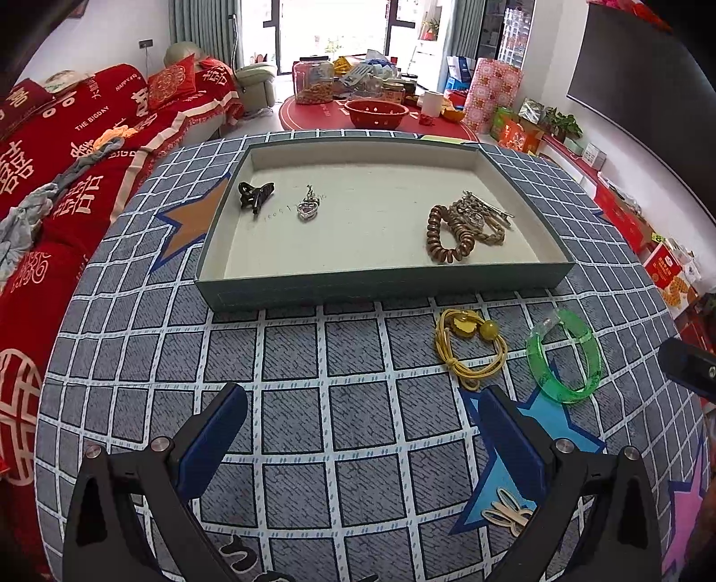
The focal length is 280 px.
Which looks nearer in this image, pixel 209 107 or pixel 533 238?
pixel 533 238

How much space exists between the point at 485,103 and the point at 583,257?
2441mm

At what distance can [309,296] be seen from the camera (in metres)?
0.171

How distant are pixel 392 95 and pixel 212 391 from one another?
1136mm

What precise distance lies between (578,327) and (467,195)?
17.5cm

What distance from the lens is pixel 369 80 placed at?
0.877 m

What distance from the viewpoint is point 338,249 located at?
0.210 metres

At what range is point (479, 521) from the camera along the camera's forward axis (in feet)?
0.354

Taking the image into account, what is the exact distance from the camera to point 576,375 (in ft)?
0.526

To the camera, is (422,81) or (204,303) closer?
(204,303)

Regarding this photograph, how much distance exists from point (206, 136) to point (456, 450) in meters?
1.947

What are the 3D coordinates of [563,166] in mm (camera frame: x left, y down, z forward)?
(-1480, -1025, 1423)

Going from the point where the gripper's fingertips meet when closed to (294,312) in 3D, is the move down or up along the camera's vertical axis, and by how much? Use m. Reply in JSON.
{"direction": "up", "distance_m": 0.031}

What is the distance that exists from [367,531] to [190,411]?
12.1 cm

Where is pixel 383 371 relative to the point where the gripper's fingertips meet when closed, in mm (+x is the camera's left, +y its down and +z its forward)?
(-13, 3, 29)

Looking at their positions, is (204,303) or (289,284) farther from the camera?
(204,303)

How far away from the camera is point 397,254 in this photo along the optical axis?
0.211 meters

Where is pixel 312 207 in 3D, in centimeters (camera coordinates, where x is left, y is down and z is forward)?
(4.3, -8.8, 23.1)

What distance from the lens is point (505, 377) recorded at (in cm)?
16.0

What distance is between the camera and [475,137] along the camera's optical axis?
75.0cm

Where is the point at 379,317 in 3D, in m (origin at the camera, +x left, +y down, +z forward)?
(-0.012, 0.007, 0.181)

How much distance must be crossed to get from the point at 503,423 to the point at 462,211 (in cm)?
21.6

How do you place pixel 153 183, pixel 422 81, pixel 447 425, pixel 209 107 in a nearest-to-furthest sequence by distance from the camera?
1. pixel 447 425
2. pixel 153 183
3. pixel 209 107
4. pixel 422 81

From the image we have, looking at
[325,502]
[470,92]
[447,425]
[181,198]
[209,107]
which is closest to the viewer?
[325,502]

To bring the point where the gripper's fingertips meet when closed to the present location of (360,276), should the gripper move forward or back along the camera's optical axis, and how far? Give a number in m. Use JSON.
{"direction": "forward", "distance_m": 0.029}

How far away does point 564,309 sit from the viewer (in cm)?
18.1

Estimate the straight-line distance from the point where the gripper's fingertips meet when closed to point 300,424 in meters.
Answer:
0.045
